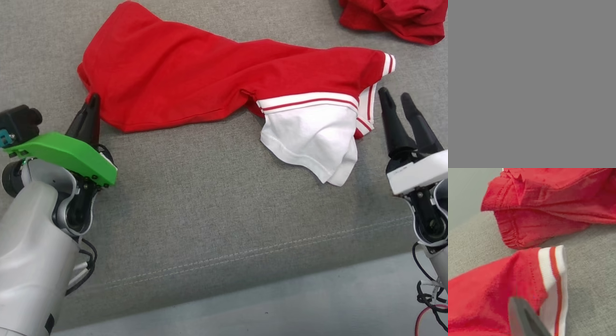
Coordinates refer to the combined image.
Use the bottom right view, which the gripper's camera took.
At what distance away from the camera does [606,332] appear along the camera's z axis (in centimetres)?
17.8

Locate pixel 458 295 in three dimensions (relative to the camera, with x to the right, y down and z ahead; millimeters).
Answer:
(-47, 29, 173)

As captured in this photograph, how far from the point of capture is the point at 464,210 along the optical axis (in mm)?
694

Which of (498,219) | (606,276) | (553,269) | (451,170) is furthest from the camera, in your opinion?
(451,170)

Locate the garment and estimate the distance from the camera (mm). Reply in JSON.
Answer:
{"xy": [474, 312], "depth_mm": 157}

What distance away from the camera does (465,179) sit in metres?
0.656

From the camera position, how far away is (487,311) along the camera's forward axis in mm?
160

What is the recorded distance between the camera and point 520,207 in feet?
0.752

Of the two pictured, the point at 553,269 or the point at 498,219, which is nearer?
the point at 553,269

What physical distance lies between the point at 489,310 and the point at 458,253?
17.0cm

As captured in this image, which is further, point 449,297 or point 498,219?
point 498,219

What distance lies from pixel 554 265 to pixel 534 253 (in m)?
0.015

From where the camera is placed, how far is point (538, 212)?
0.778ft

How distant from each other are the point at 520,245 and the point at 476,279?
0.289 ft

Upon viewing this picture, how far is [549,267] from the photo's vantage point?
0.565 feet

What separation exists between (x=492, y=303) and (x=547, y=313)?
38 mm

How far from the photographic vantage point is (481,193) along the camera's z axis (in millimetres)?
682

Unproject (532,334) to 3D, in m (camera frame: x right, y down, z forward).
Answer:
(0.001, 0.027, 0.089)
